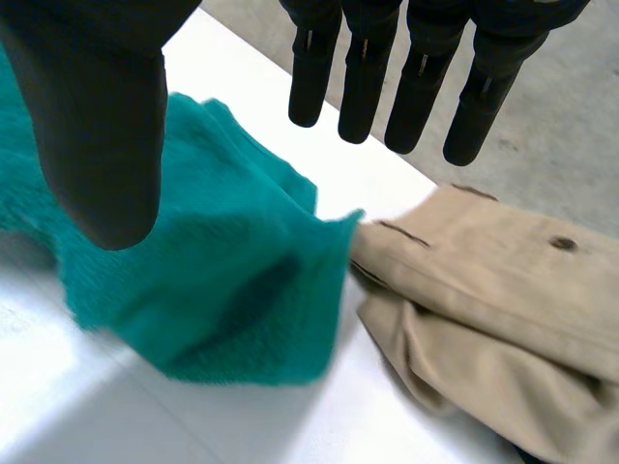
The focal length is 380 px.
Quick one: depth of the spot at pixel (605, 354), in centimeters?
18.2 centimeters
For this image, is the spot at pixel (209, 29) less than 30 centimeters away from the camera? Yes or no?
no
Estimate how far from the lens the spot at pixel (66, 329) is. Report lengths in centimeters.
16.8 centimeters
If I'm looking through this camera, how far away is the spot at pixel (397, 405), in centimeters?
21.6 centimeters
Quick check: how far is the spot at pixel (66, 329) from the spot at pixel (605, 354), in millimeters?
252 millimeters
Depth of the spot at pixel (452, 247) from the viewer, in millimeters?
275 millimeters
